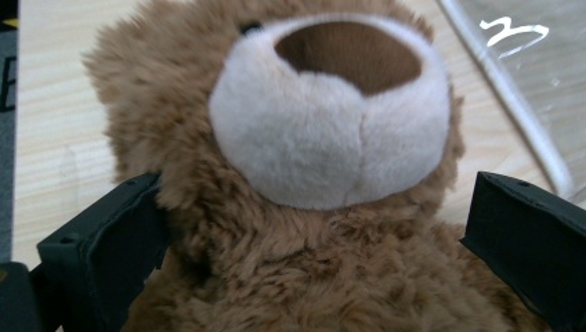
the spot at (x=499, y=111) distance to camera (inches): 8.1
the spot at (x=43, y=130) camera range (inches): 7.5
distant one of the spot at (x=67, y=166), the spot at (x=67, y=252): spot at (x=67, y=166)
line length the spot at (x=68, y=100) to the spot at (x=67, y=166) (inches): 1.9
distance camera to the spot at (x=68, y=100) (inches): 7.8
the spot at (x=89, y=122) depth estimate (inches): 7.6
